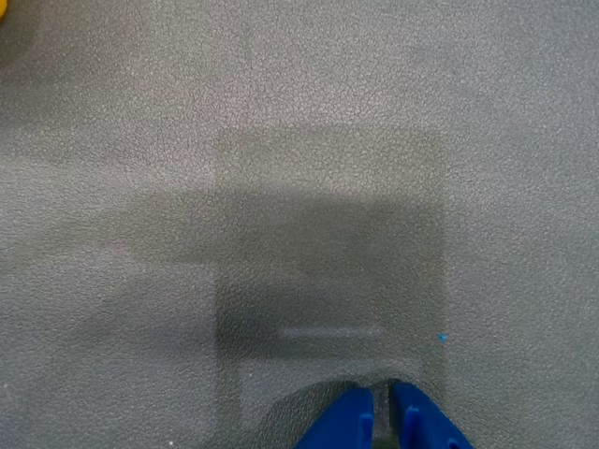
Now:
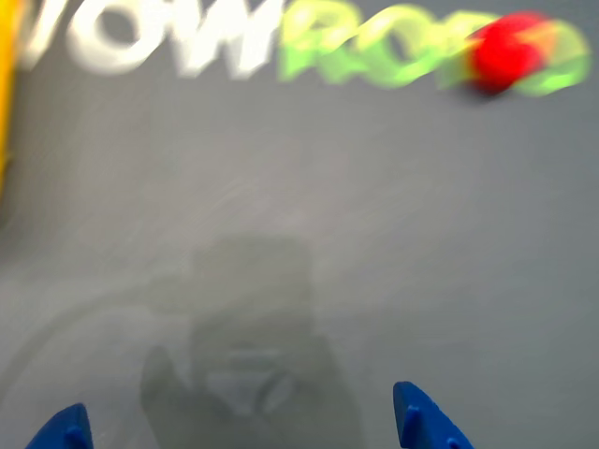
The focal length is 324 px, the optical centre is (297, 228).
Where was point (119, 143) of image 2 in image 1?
out of view
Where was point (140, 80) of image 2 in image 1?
out of view
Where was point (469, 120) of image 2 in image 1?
out of view
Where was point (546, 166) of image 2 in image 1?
out of view
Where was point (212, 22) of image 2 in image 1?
out of view
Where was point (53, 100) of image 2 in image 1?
out of view
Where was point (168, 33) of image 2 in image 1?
out of view
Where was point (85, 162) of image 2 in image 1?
out of view
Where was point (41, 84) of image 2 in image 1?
out of view
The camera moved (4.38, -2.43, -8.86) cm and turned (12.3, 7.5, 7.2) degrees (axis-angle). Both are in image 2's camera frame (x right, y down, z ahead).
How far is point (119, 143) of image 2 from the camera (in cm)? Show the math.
In image 1: out of view, so can't triangulate
Estimated depth ≈ 19.1 cm
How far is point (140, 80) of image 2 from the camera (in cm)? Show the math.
In image 1: out of view, so can't triangulate
Estimated depth ≈ 20.0 cm
